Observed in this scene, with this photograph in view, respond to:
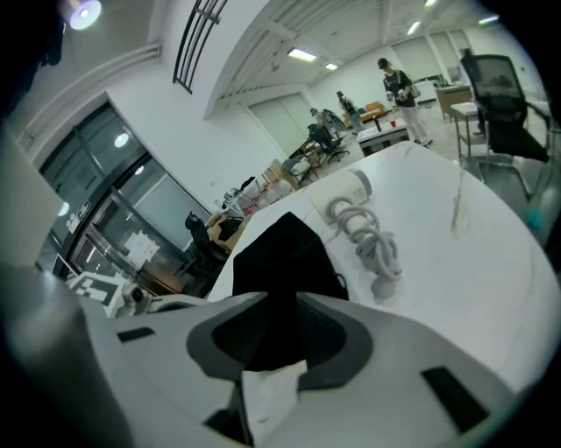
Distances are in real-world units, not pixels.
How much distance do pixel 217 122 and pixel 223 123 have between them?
0.439 feet

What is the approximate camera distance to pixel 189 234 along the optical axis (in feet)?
7.184

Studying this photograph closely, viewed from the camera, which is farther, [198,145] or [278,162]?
[278,162]

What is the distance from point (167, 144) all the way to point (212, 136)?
2.798 feet

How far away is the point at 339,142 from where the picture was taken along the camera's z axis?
2951 millimetres

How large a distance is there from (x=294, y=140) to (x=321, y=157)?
99.6 centimetres

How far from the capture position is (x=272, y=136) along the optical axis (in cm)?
312.7

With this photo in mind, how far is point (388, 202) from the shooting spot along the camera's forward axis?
8.37 inches

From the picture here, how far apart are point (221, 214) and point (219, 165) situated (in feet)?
3.277

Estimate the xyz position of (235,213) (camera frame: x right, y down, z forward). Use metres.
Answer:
(-0.670, -0.190, 1.856)

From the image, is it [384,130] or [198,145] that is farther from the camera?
[198,145]

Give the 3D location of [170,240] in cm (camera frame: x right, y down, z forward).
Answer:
(-199.1, 25.2, 196.4)

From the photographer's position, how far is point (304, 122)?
4.066 m

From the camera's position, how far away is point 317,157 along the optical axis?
12.380ft

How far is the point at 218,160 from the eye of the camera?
223.0cm

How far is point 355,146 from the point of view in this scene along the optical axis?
3.079 meters

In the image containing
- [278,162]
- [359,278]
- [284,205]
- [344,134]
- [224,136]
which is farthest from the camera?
[344,134]
